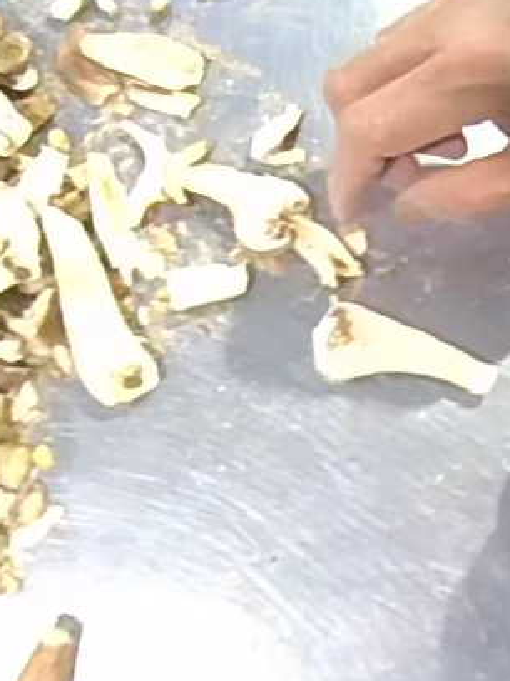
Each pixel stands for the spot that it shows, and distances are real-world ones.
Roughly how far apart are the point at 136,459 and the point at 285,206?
0.357 feet

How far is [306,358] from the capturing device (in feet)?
1.231

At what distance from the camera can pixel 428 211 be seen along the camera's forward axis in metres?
0.318

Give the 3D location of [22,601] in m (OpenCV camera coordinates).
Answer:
(-0.080, 0.089, 0.360)

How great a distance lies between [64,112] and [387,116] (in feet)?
0.534

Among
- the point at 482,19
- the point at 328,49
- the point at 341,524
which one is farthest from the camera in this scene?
the point at 328,49

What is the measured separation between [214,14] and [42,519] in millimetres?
214

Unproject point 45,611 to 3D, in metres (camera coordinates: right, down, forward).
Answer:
(-0.072, 0.092, 0.360)

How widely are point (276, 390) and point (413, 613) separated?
90 millimetres

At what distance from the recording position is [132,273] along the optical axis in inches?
14.95

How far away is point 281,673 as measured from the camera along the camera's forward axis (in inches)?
14.00

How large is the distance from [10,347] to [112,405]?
0.145ft

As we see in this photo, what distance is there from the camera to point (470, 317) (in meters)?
0.376

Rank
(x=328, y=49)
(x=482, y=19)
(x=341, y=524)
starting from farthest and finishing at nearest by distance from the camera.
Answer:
(x=328, y=49), (x=341, y=524), (x=482, y=19)

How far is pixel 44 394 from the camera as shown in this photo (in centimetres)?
37.3

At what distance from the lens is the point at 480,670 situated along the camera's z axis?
35.1cm

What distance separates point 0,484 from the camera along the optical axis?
1.191ft

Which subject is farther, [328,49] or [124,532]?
[328,49]

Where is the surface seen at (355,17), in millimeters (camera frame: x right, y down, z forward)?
(44, -140, 408)

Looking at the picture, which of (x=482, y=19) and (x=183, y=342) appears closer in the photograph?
(x=482, y=19)

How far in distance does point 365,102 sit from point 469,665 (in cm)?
19.3

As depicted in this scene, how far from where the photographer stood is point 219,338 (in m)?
0.377

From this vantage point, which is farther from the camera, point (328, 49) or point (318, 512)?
point (328, 49)
